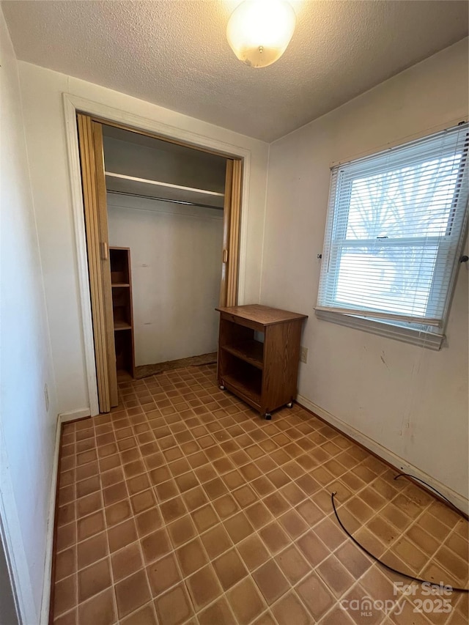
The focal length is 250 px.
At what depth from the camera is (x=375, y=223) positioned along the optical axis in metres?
1.64

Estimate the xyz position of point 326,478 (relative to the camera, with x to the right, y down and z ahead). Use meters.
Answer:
(0.56, 1.01, 1.55)

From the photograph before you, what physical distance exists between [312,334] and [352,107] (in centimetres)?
164

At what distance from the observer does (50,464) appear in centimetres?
140

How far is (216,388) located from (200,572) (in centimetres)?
152

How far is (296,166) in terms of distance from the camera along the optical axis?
2.18 m

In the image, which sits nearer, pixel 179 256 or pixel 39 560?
pixel 39 560

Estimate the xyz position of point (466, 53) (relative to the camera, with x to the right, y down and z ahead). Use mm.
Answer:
(1130, -1261, 1230)

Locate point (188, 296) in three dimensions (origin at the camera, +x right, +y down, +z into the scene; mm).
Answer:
(-564, -199, 3109)

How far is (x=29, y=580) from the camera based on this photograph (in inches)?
30.2

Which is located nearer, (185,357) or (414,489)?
(414,489)

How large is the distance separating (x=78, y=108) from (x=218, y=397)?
243 cm

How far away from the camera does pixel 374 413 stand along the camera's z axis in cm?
174

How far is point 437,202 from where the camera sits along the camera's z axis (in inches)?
54.0

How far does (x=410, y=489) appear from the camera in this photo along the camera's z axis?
1.50 meters

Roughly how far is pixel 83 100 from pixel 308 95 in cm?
150

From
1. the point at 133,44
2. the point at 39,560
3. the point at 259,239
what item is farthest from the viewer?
the point at 259,239

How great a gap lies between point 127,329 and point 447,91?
2.78 metres

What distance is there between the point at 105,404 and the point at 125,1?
7.85 ft

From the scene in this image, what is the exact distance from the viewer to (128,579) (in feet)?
3.34

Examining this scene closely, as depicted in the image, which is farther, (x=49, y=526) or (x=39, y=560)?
(x=49, y=526)

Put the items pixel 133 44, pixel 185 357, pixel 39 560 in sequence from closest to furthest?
pixel 39 560
pixel 133 44
pixel 185 357

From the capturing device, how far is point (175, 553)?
1116 mm
